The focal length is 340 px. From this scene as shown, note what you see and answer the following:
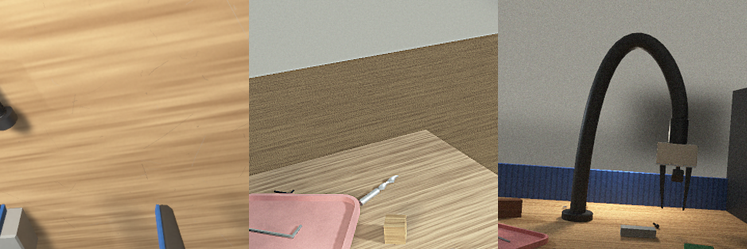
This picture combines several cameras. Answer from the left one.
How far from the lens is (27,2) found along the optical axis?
0.127 meters

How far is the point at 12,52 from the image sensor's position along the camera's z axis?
14.0cm

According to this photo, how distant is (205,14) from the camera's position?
0.133 metres

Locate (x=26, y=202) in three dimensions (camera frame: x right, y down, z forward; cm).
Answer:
(-6.1, 4.8, 20.8)

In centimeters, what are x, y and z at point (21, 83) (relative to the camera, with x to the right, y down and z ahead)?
(-4.7, -1.8, 15.0)

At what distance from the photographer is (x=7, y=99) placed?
0.511 feet

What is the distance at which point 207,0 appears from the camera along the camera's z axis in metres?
0.129

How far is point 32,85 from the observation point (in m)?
0.151

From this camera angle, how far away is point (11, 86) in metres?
0.151

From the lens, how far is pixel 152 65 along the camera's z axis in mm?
147

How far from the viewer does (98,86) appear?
153mm
